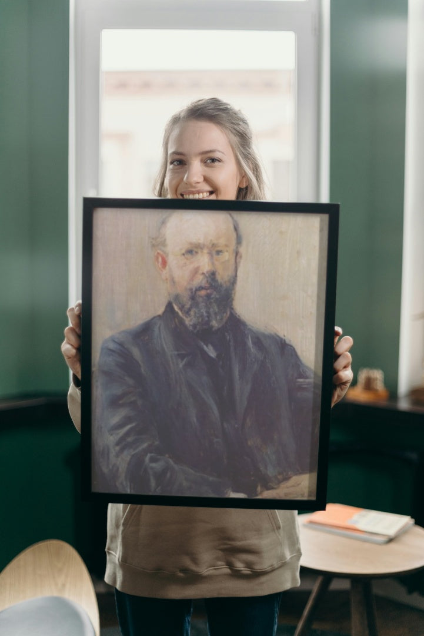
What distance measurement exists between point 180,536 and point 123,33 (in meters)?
2.26

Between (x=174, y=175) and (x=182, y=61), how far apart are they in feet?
5.59

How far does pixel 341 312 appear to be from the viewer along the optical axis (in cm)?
267

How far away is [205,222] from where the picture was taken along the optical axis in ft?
3.20

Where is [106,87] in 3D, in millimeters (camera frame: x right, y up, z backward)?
(-461, 1002, -2674)

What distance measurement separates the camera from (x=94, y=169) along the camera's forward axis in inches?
104

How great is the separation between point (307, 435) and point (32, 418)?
1.77 m

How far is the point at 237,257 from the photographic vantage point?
98 centimetres

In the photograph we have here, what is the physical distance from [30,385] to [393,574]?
64.7 inches

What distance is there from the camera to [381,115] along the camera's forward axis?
261 cm

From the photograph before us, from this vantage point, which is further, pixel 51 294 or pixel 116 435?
pixel 51 294

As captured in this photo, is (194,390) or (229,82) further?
(229,82)

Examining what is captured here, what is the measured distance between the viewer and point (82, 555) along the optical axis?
102 inches

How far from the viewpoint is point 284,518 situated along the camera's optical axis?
3.70 ft

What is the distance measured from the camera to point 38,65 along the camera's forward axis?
255 centimetres

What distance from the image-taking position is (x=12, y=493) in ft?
8.18

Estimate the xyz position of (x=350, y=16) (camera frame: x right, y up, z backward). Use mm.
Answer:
(580, 1261, -2576)

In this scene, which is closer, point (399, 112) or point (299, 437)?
point (299, 437)

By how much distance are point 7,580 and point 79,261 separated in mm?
1854

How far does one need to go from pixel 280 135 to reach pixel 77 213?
37.7 inches

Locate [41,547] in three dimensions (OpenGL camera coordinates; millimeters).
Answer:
(-285, -383, -1025)
